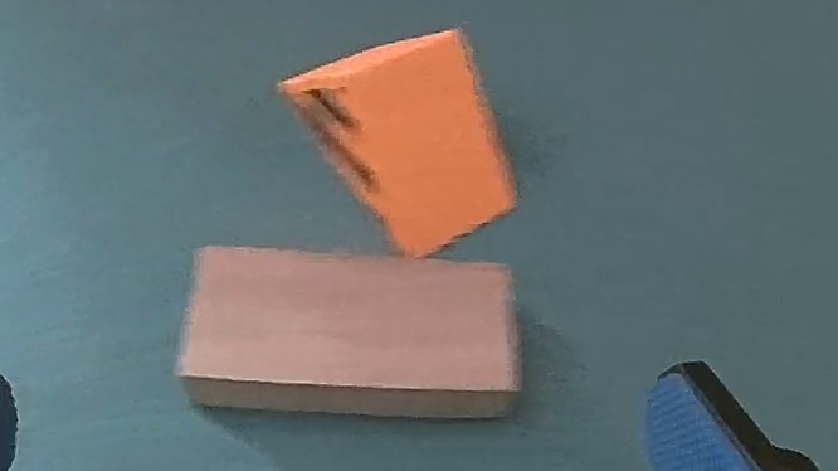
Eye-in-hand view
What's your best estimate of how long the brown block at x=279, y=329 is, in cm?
5.9 centimeters

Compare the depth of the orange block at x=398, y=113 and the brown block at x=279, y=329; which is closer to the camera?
The brown block

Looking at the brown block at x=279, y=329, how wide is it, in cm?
2.9 centimeters

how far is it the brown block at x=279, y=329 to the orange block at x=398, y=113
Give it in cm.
5.1 centimeters

